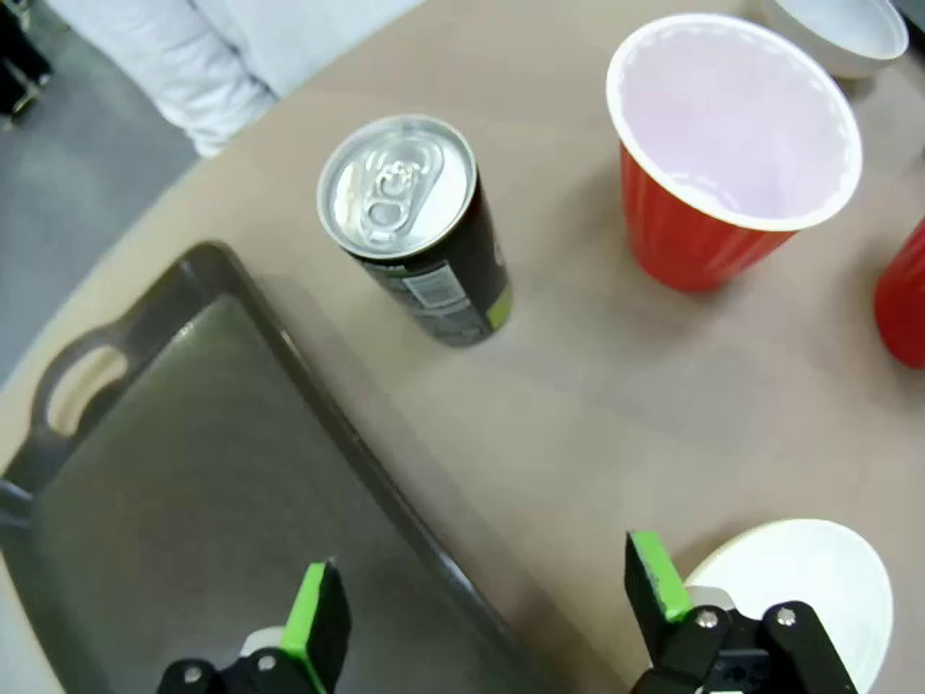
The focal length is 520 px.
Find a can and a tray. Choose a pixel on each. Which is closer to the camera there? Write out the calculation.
Can: pixel (402, 206), depth ≈ 15.2 cm
Tray: pixel (213, 473), depth ≈ 26.0 cm
Comparison: 15.2 < 26.0
Closer to the camera: can
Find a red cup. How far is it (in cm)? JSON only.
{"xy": [901, 288], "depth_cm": 19.4}
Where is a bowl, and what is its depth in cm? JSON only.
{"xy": [856, 36], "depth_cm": 21.1}
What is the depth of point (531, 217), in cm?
26.7
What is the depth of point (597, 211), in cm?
26.2
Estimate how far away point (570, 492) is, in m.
0.23
